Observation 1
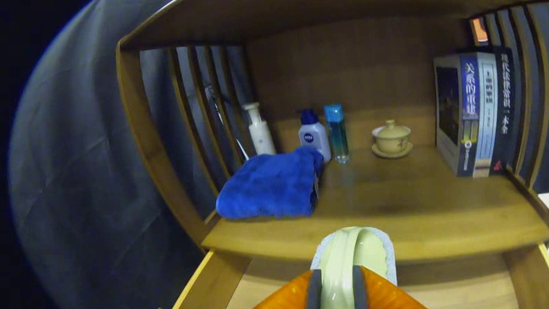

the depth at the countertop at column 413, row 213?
26.0 centimetres
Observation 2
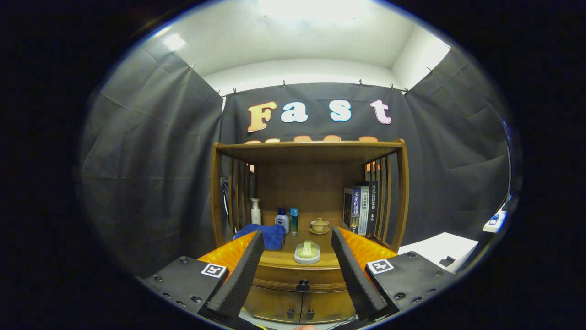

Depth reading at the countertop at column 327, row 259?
37.3 centimetres
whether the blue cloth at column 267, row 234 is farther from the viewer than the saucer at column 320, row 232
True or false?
false
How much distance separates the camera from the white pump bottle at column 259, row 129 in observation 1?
52.2 centimetres
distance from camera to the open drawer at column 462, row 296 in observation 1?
16.4 centimetres
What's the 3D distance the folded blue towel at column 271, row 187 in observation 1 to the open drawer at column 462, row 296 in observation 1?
36.3 centimetres
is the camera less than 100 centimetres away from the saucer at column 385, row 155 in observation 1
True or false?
true
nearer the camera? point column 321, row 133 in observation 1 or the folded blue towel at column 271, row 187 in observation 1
the folded blue towel at column 271, row 187 in observation 1
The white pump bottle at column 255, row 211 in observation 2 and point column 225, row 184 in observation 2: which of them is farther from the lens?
point column 225, row 184 in observation 2
